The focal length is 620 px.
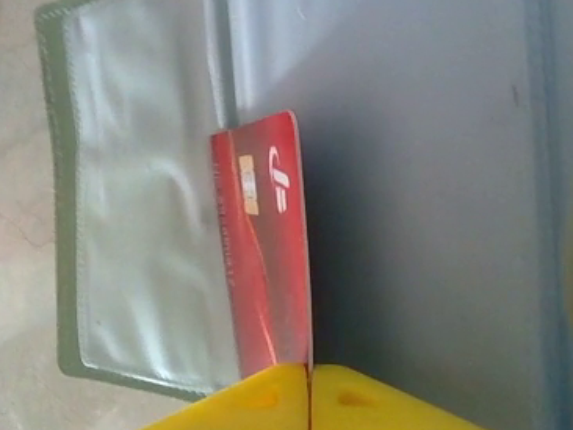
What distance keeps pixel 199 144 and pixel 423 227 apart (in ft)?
0.20

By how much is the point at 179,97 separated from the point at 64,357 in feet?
0.36

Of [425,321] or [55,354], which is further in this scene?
[55,354]

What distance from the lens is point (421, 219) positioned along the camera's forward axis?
99mm

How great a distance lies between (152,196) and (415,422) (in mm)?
98

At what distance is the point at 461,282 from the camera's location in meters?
0.10

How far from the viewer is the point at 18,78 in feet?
0.66

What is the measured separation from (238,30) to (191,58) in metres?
0.02

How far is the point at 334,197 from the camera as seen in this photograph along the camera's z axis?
0.11 meters

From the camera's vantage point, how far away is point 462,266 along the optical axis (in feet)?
0.31

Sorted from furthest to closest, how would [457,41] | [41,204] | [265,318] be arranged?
[41,204], [265,318], [457,41]

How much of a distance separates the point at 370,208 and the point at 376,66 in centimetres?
2.4

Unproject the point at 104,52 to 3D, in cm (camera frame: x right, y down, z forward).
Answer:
(-4.8, -4.3, 16.2)

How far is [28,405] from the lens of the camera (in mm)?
234

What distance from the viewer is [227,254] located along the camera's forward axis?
13.0 centimetres

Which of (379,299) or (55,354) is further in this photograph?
(55,354)

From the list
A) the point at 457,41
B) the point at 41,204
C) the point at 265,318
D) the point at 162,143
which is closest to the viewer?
the point at 457,41

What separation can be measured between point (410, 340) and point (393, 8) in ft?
0.18

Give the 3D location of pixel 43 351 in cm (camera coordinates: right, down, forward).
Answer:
(-8.4, 4.7, 21.8)

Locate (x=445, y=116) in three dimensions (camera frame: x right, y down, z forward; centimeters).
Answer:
(2.4, -1.5, 9.3)

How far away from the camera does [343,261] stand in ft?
0.36

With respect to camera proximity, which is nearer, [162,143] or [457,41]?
[457,41]

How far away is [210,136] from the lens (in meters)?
0.13
